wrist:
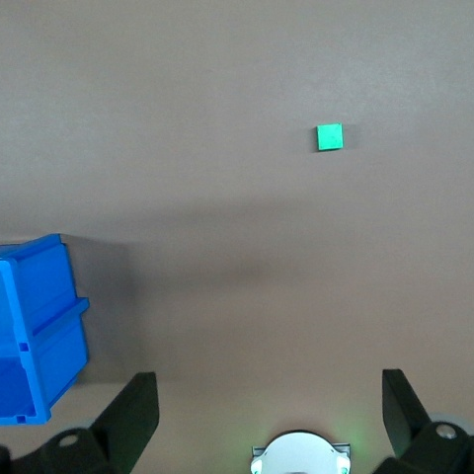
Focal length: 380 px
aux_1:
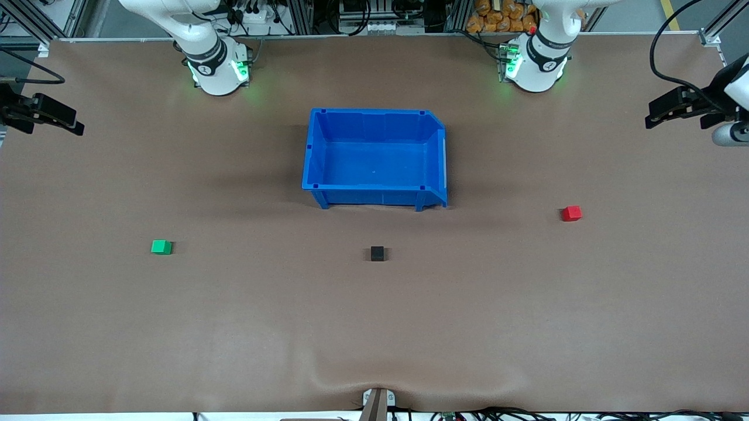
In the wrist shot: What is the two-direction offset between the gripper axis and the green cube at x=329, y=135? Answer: Right 6.3 cm / up 16.2 cm.
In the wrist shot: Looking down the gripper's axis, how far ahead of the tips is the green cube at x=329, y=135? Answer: 40.7 cm.
